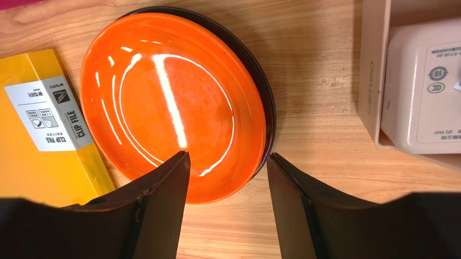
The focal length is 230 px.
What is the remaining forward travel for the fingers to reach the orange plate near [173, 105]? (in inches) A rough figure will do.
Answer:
2
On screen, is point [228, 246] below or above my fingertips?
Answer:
below
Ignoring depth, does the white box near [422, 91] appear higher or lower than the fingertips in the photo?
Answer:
higher
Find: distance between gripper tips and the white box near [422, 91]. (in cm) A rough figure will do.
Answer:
10
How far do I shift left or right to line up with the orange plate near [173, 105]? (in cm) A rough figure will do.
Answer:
left 4
